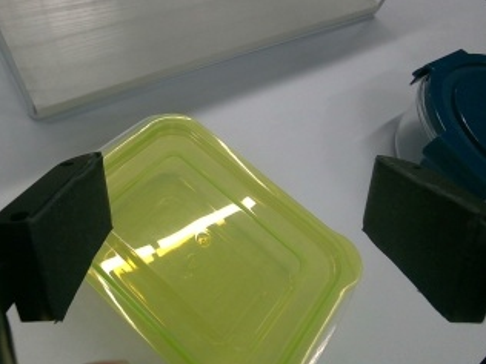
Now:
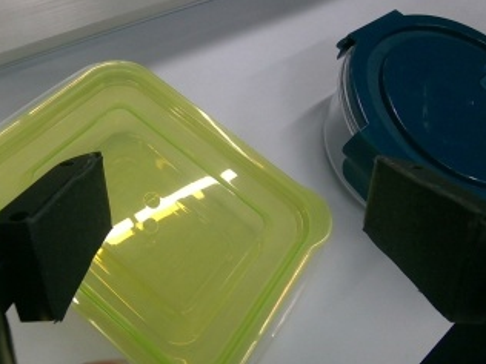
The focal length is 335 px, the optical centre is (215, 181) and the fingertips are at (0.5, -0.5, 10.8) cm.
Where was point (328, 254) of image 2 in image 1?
[357, 295]
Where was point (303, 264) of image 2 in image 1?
[337, 305]
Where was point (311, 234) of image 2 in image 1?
[343, 277]
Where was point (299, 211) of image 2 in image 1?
[332, 255]
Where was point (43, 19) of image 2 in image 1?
[103, 70]
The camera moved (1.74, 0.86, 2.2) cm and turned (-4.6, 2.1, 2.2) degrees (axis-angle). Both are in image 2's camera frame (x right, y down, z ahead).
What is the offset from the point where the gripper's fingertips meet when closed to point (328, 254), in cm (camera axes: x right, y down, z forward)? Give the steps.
Match in image 1: (357, 295)
Lens distortion: small, but the parallax is too slight for a reliable depth
Depth by eye ~ 21.4 cm
Right of the camera = (x - centre x) * depth / focal length = (328 - 215) * 21.4 / 335 = 7.2 cm
Down from the camera = (y - centre y) * depth / focal length = (254 - 181) * 21.4 / 335 = 4.7 cm
From the fingertips = (right, down, depth) - fingertips = (7.2, 4.7, 21.4) - (0.5, -0.5, 10.8) = (6.7, 5.2, 10.6) cm
Is that point where the fingertips would close? no
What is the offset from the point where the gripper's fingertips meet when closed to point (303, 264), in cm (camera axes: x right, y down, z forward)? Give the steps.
Match in image 1: (337, 305)
Lens distortion: small
Corrected for the turn = (337, 305) rotated by (4.6, -2.1, -2.2) degrees = (324, 270)
Disparity in x = 324 - 303 = 21 px
Pixels from centre = 324 - 215 = 109 px
Depth = (focal length * move right - pixels from centre * move ahead) / disparity = (335 * 1.74 - 109 * 2.2) / 21 = (582.9 - 239.8) / 21 = 343.1 / 21 = 16.3 cm
Right of the camera = (x - centre x) * depth / focal length = (303 - 215) * 16.3 / 335 = 4.3 cm
Down from the camera = (y - centre y) * depth / focal length = (264 - 181) * 16.3 / 335 = 4.0 cm
From the fingertips = (right, down, depth) - fingertips = (4.3, 4.0, 16.3) - (0.5, -0.5, 10.8) = (3.8, 4.5, 5.5) cm
Is that point where the fingertips would close? no
